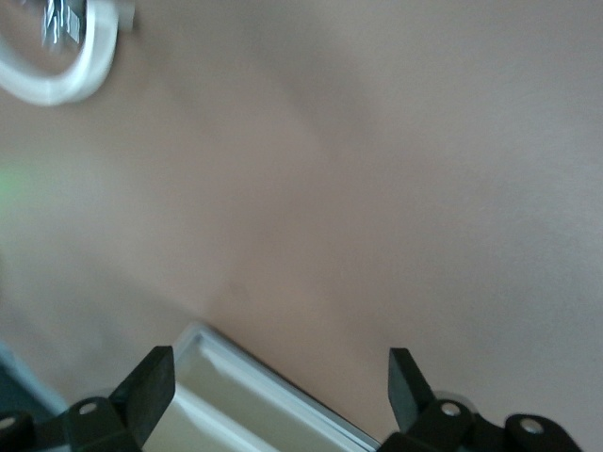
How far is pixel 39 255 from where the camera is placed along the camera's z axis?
479mm

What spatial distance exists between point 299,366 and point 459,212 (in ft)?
0.851

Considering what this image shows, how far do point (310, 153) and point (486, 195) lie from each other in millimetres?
143

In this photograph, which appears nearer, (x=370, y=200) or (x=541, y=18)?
(x=541, y=18)

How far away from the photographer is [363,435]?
0.446 metres

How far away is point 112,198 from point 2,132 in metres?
0.145

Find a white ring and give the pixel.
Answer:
[67,56]

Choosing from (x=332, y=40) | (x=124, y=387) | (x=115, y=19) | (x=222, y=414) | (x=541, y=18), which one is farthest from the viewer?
(x=222, y=414)

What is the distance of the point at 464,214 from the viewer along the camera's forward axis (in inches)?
11.51

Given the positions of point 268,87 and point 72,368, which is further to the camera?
point 72,368

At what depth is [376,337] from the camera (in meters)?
0.377

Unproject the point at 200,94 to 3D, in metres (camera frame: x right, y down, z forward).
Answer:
(-0.089, -0.116, 0.312)

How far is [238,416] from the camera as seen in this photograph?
42.9 centimetres

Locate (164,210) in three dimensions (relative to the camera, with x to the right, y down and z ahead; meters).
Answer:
(-0.147, -0.021, 0.383)

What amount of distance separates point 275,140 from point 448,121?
0.451 ft

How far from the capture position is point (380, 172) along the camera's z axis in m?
0.297

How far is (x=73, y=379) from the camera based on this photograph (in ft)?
1.980

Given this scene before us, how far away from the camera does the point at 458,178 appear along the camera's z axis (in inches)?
11.07
